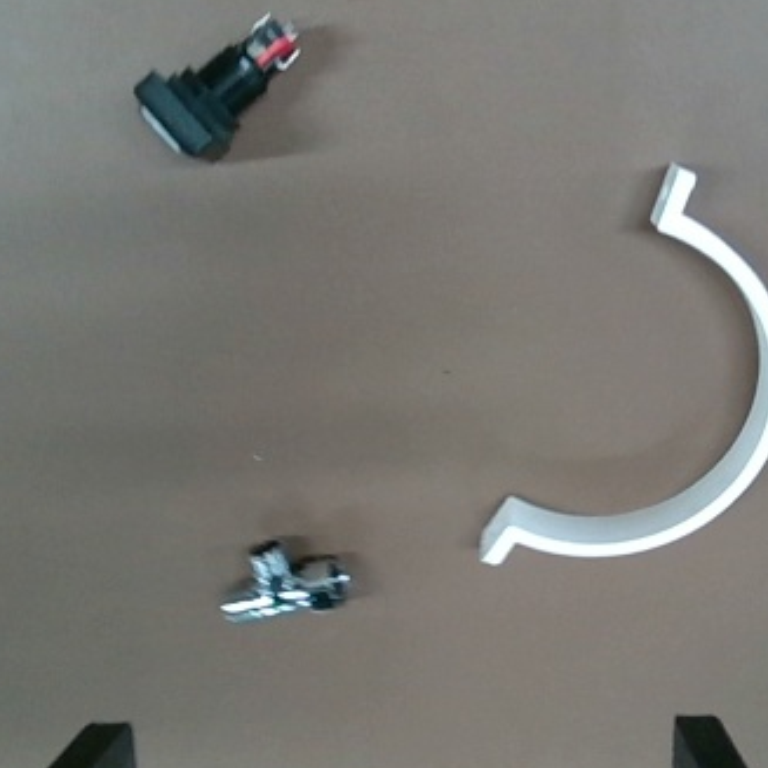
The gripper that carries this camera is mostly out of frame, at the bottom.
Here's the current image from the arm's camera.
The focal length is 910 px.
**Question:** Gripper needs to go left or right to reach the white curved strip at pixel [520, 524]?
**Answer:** Right.

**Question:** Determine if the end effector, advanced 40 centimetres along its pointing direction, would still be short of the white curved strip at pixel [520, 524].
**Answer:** No.

